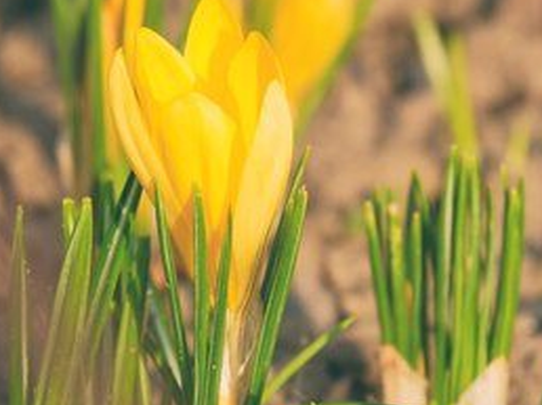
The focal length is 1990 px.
1. I'd like the real length of the crocus petal at column 261, row 192, please. I need it in centimeters. Number only.
3.0
2. Need depth of the crocus petal at column 261, row 192 from the camera. I need it in centimeters. Number only.
26.4
